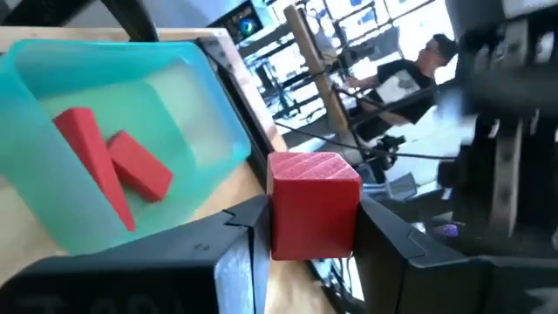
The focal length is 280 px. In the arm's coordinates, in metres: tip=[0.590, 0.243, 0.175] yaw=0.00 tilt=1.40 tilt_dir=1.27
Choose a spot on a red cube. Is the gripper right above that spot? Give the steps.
Red cube: at (315, 205)
Spot straight below the gripper: (56, 302)
Error right in the image ≈ -0.012 m (measured parallel to the ground, though from here the point appears right of the landing spot)
Error up in the image ≈ -0.010 m (measured parallel to the ground, though from here the point appears above the landing spot)
Image right, in the arm's axes = (cos(yaw), sin(yaw)) = (cos(0.00), sin(0.00)) = (1.000, 0.000)
Image up, in the arm's axes = (-sin(yaw), cos(yaw)) = (0.000, 1.000)
Move = error right · image right + error up · image up = -0.012 · (1.000, 0.000) + (-0.010) · (0.000, 1.000) = (-0.012, -0.010) m
New position = tip + move = (0.590, 0.243) + (-0.012, -0.010) = (0.578, 0.233) m
Distance to move = √((-0.012)² + (-0.010)²) = 0.016 m
Lined up (within 0.02 m)? 0.016 < 0.02, so yes
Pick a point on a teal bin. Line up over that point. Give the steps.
Teal bin: at (218, 104)
Spot straight below the gripper: (56, 302)
Error right in the image ≈ 0.014 m
Error up in the image ≈ 0.201 m
Image right, in the arm's axes = (cos(yaw), sin(yaw)) = (cos(0.00), sin(0.00)) = (1.000, 0.000)
Image up, in the arm's axes = (-sin(yaw), cos(yaw)) = (0.000, 1.000)
Move = error right · image right + error up · image up = 0.014 · (1.000, 0.000) + 0.201 · (0.000, 1.000) = (0.014, 0.201) m
New position = tip + move = (0.590, 0.243) + (0.014, 0.201) = (0.604, 0.444) m
Distance to move = √(0.014² + 0.201²) = 0.201 m
Already lined up (within 0.02 m)? 0.201 ≥ 0.02, so no
